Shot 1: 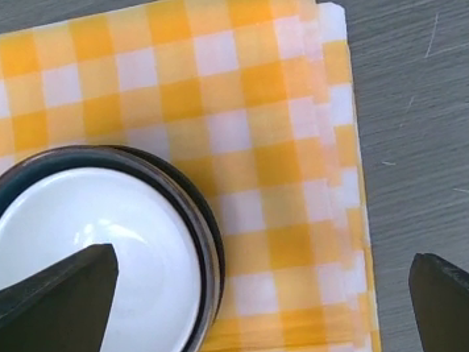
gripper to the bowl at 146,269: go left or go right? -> Left for the bowl at 146,269.
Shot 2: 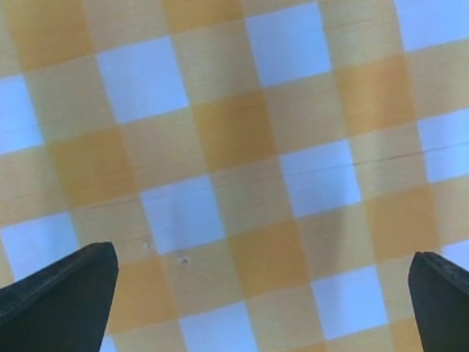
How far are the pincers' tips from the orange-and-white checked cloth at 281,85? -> The orange-and-white checked cloth at 281,85 is 7.1 cm away.
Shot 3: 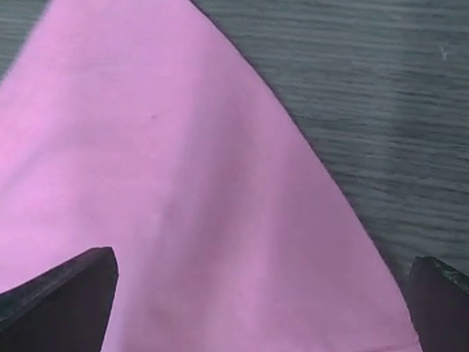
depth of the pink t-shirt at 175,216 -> It's about 19.7 cm away.
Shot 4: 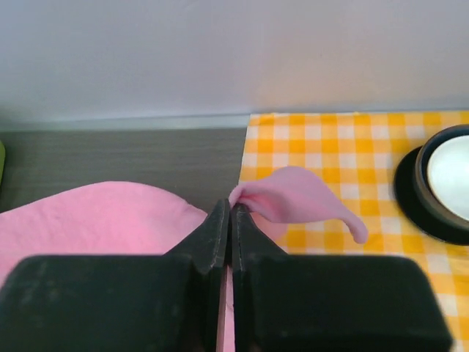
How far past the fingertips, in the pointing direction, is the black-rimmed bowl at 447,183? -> I'd say 15.1 cm.
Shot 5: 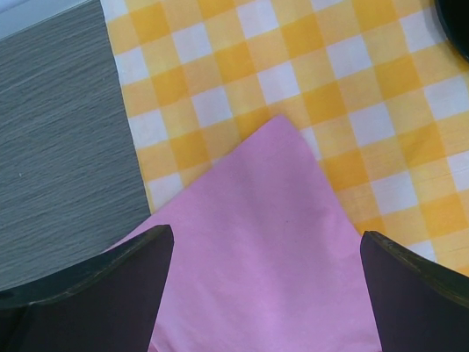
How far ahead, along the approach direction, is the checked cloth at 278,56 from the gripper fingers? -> 15.3 cm more.
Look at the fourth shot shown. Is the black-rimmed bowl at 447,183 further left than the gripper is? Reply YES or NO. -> NO.
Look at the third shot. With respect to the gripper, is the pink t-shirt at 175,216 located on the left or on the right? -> Going by the photo, left.
